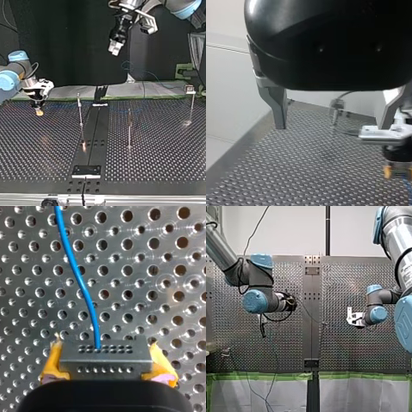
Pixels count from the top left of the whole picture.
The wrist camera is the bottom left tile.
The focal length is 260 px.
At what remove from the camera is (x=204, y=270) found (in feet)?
0.631

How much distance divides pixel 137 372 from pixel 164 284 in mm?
101

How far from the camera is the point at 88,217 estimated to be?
20.2cm

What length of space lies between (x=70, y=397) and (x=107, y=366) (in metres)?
0.039

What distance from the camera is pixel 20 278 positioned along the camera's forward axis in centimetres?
23.4

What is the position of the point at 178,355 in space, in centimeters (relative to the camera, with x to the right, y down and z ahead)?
(6.3, 3.9, 21.6)

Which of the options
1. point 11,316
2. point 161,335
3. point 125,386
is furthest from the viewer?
point 11,316

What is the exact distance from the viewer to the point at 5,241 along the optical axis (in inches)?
8.93

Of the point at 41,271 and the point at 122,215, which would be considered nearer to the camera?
the point at 122,215

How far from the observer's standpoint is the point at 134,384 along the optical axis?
8.9cm

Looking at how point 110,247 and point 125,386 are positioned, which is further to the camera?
point 110,247

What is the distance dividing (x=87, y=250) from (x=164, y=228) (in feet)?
0.202

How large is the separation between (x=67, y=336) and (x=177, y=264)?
11.6cm

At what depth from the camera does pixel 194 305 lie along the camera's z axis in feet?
0.657

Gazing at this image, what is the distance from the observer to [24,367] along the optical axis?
26.4 centimetres

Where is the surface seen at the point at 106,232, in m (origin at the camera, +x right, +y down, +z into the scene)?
(0.003, -0.059, 0.202)

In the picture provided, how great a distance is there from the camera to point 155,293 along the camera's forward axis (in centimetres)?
20.9
